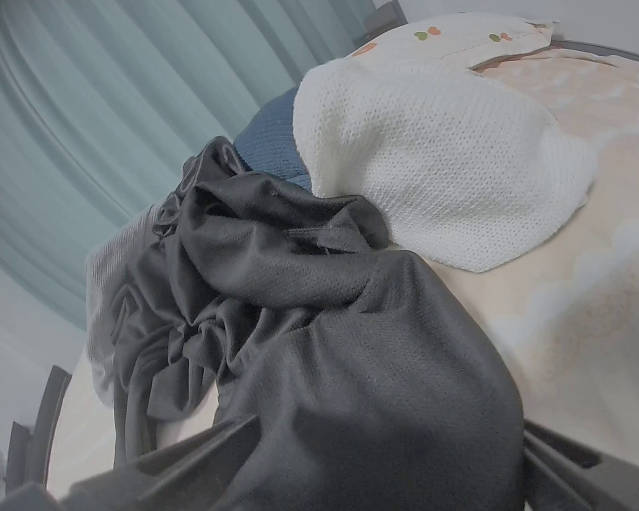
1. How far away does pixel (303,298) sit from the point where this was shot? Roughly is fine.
11 cm
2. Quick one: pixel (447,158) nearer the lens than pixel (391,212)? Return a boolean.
true
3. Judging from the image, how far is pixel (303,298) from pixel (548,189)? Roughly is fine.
13 cm
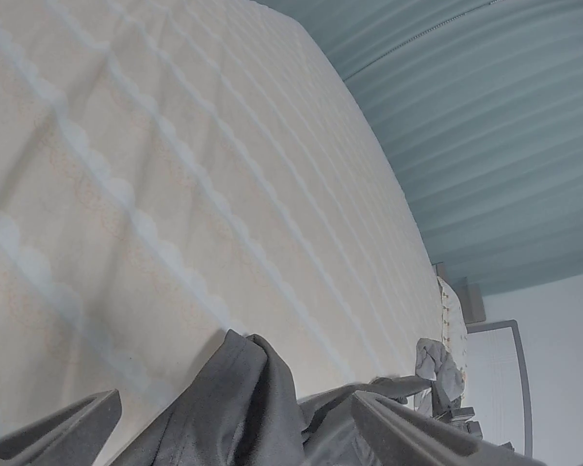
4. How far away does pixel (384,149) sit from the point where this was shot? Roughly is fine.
144 cm
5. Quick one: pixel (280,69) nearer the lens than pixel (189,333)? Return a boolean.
false
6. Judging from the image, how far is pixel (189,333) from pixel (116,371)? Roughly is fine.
6 cm
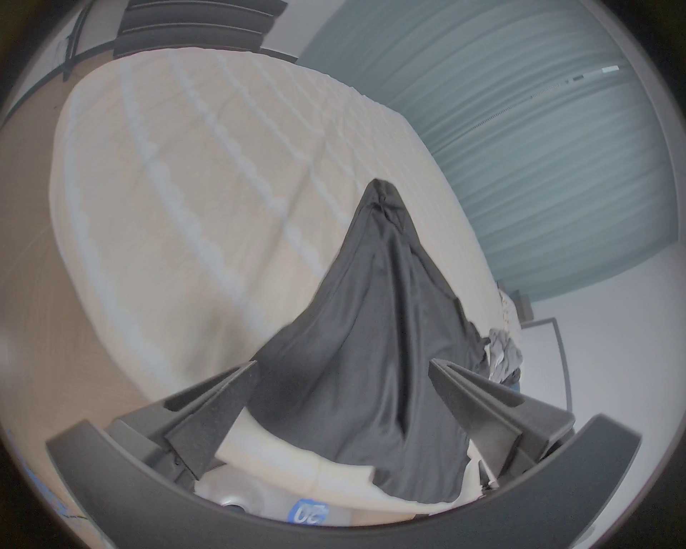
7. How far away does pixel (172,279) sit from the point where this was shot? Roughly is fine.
10 cm
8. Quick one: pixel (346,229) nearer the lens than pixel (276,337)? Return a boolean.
false
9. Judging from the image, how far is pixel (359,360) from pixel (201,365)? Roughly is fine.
13 cm
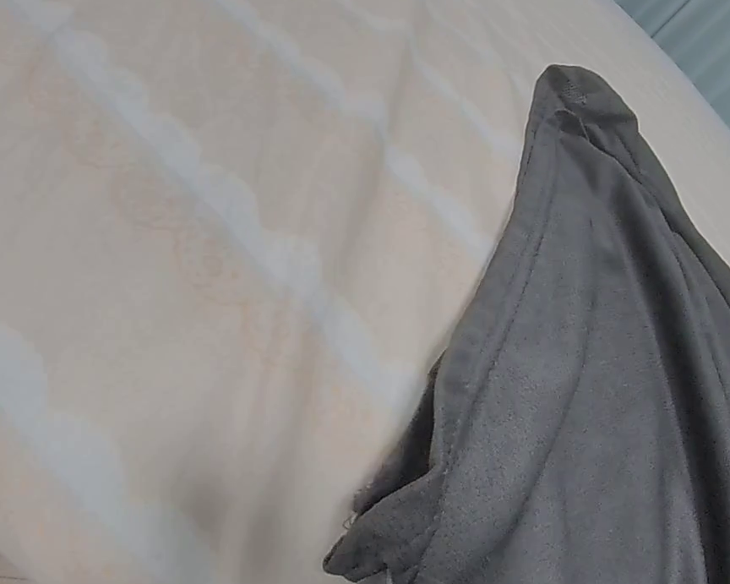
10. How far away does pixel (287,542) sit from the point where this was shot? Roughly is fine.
9 cm
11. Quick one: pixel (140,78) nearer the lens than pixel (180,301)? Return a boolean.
false
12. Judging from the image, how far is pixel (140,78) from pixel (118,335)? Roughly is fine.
10 cm
